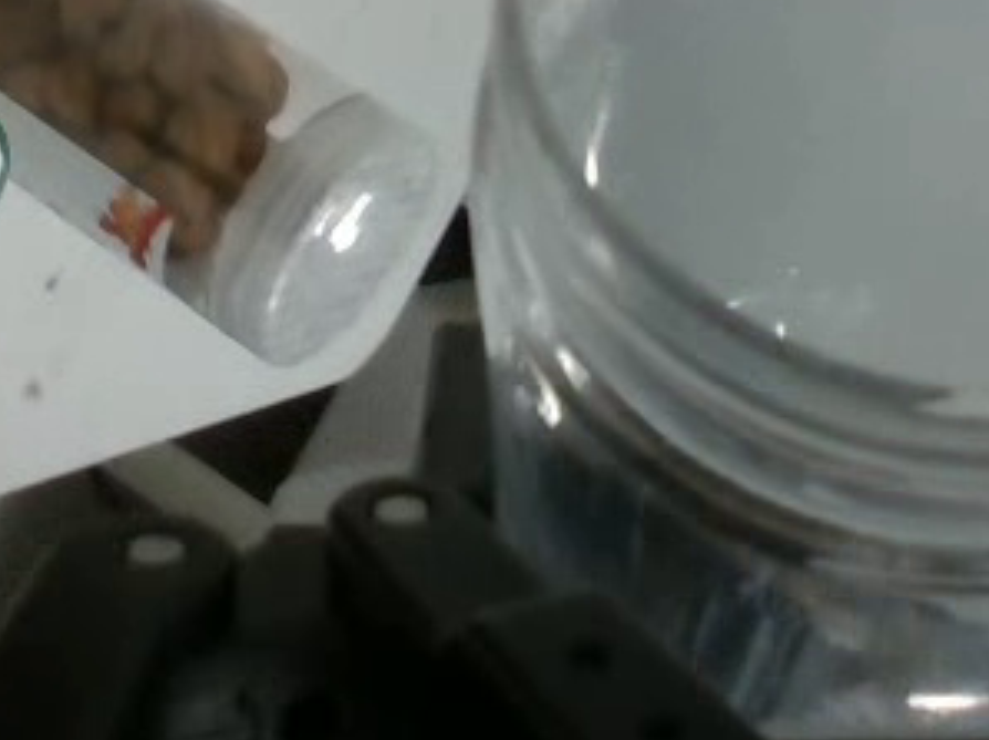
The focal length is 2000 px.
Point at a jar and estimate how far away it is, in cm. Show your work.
Position in the image: (267, 190)
Opposite edges: (85, 229), (235, 15)
Size in the image = √((235 − 85)² + (229 − 15)²) = 261 px
Real size ≈ 6.1 cm
Depth = focal length × real size / size in the image = 2000 × 6.1 / 261 = 46.7 cm
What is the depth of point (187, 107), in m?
0.45
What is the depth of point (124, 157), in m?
0.45
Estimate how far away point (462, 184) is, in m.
0.87
